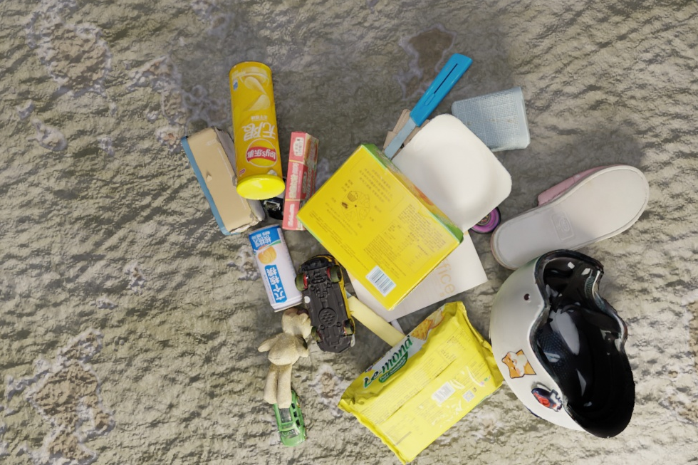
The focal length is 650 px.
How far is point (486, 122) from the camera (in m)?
0.993
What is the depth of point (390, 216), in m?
0.963
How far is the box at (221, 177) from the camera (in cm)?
104.2
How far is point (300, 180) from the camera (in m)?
1.032
